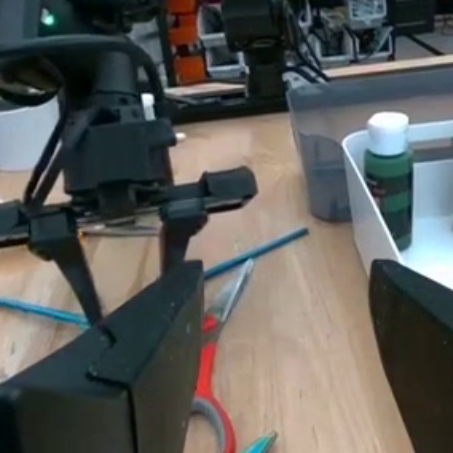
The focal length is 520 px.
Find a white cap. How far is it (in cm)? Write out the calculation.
Location: (386, 123)
Endpoints: (388, 112), (388, 155)
Size in pixels = 155 − 112 = 43 px
Physical size ≈ 3.0 cm
Distance = focal length × physical size ÷ size in pixels = 520 × 3.0 ÷ 43 = 36.3 cm
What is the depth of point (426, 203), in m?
0.408
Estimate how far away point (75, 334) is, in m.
0.348
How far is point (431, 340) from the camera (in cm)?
7.8
